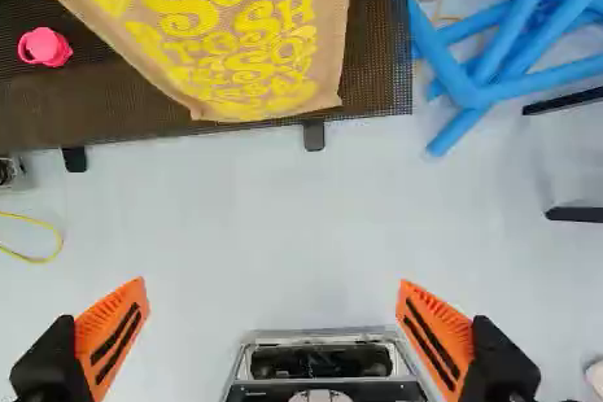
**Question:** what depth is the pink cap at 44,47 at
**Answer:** ~17.3in.

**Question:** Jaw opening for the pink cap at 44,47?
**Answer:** ~2.1in.

